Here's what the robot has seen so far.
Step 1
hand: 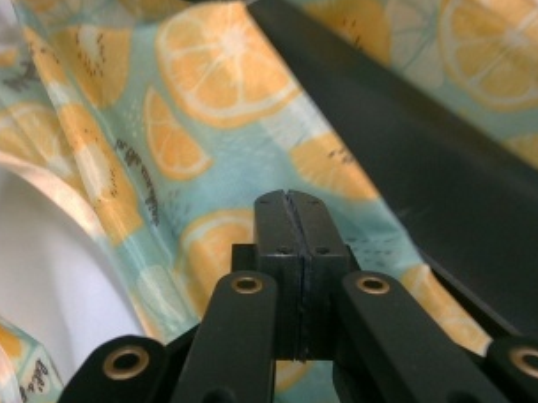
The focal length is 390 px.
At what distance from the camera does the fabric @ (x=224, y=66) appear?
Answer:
Approx. 9.5 cm
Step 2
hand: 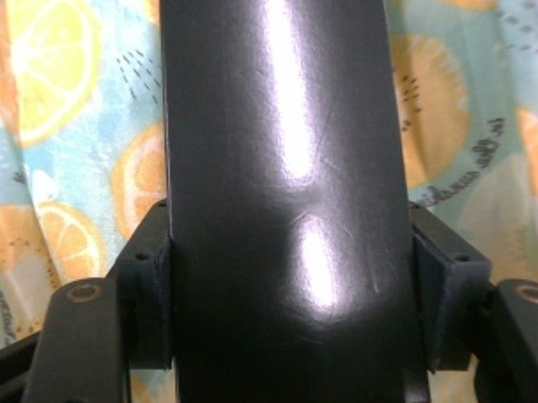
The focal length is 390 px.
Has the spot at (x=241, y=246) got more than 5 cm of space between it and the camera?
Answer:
Yep
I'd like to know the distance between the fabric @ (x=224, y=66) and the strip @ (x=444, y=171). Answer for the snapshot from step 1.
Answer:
Approx. 6.8 cm
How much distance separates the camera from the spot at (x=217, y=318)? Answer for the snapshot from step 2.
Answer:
Approx. 7.9 cm
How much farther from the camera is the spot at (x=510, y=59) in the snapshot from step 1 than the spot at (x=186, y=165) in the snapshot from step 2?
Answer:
4.2 cm
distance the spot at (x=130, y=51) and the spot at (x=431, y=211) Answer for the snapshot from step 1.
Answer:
Approx. 9.5 cm
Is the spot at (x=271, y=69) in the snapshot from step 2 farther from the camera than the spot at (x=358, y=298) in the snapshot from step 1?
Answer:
Yep
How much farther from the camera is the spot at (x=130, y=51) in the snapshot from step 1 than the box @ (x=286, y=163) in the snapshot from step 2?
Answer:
2.3 cm
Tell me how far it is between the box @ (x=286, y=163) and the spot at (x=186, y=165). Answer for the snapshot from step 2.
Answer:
Approx. 2.2 cm
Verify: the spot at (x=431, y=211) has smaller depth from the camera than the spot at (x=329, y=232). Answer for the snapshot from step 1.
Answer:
Nope
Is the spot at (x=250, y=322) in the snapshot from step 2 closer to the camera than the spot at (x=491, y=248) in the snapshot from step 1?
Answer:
Yep
